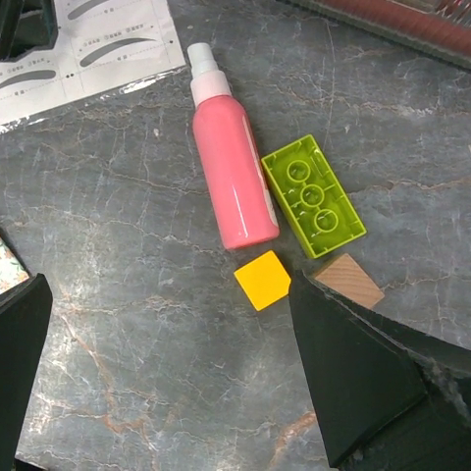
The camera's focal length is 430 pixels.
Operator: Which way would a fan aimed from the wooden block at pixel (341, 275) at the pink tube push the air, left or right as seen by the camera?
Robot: left
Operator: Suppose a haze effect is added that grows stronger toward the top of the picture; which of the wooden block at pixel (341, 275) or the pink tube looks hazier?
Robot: the pink tube
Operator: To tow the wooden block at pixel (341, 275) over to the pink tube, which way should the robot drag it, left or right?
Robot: left
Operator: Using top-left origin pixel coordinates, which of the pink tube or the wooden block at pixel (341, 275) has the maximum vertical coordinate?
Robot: the wooden block
